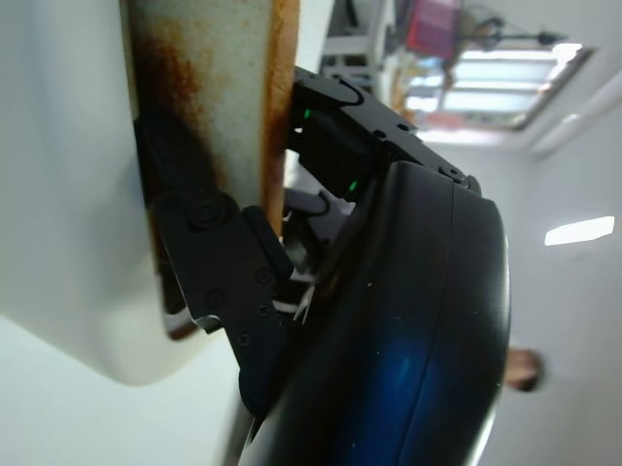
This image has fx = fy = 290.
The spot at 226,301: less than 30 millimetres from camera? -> no
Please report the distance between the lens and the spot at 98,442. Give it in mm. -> 286 millimetres
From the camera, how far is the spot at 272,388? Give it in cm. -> 6.3 centimetres
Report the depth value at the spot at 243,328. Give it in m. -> 0.068 metres
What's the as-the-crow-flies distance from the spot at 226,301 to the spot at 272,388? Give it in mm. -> 22 millimetres
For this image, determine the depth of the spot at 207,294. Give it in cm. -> 7.1 centimetres
